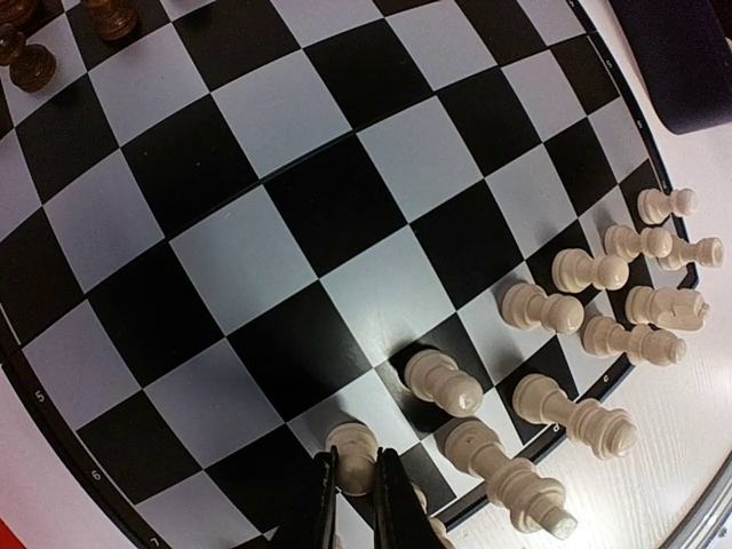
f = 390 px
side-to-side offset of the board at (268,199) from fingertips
left: 0.024 m

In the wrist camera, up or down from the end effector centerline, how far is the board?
up: 0.059 m

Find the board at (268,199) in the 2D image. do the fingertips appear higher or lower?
lower

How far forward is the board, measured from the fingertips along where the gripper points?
0.043 m

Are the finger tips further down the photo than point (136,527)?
no

